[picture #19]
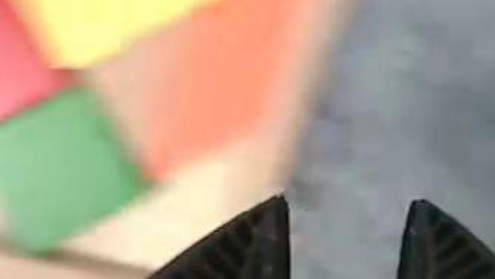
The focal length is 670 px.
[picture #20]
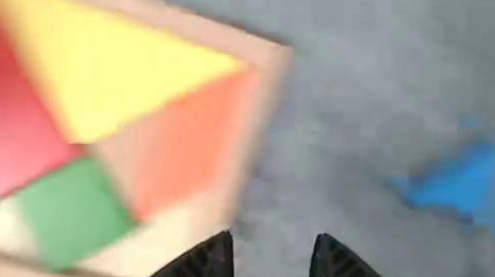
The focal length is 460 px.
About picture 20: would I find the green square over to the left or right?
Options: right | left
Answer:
left
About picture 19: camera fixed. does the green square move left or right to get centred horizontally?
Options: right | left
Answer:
right
